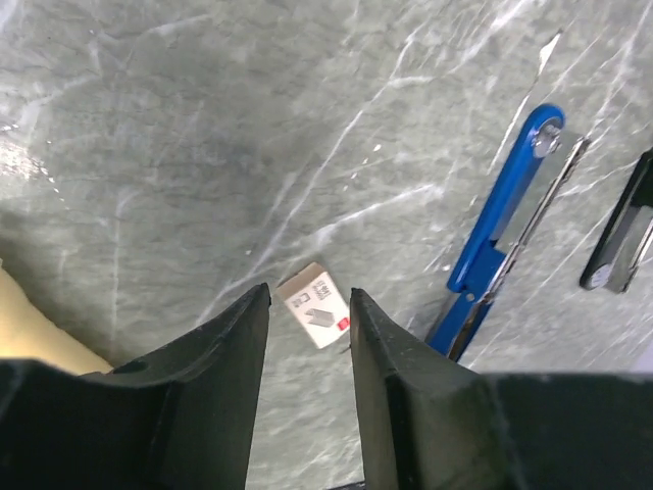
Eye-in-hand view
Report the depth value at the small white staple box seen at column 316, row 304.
The camera is 246 mm from the small white staple box seen at column 316, row 304.
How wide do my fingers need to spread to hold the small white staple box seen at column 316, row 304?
About 31 mm.
